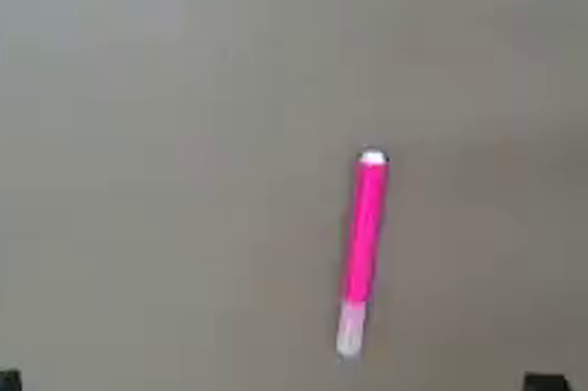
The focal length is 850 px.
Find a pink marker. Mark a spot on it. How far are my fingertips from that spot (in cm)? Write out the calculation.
Where the fingertips would meet: at (278, 387), depth ≈ 15.6 cm
Pink marker: at (370, 178), depth ≈ 52.5 cm
Forward = object depth - fingertip depth = 52.5 - 15.6 = 36.9 cm
Right of the fingertips ≈ 3.7 cm
Down from the fingertips ≈ -1.0 cm
Straight-line distance = sqrt(forward^2 + right^2 + down^2) = sqrt(36.9^2 + 3.7^2 + (-1.0)^2) = 37.1 cm
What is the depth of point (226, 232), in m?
0.545
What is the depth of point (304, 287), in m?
0.548
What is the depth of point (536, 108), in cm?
52.6
